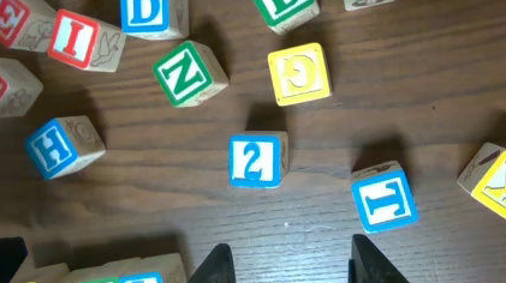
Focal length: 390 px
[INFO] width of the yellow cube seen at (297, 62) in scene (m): 0.03
